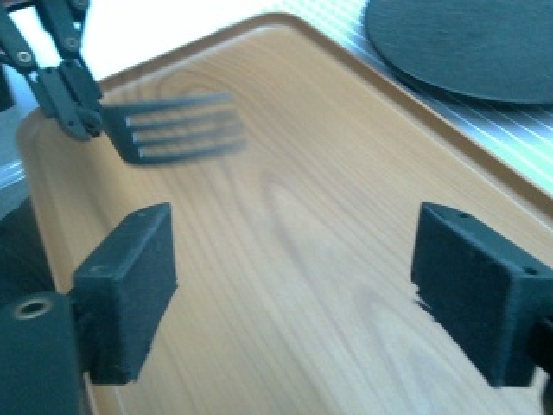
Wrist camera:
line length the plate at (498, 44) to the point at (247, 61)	20.2 cm
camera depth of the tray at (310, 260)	21.7 cm
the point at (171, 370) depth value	18.7 cm
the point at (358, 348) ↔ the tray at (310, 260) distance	5.4 cm
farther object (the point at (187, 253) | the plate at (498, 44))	the plate at (498, 44)
